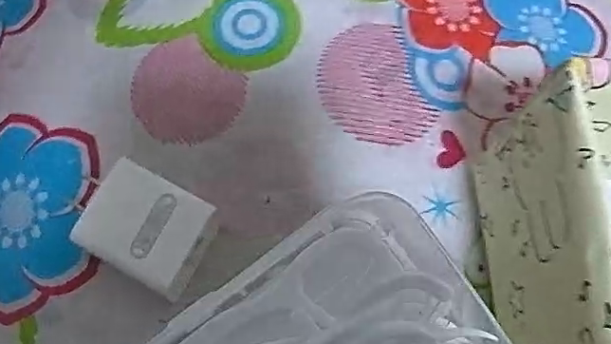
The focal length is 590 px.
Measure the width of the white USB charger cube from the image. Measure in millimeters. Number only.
49
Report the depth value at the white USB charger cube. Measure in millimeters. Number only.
217
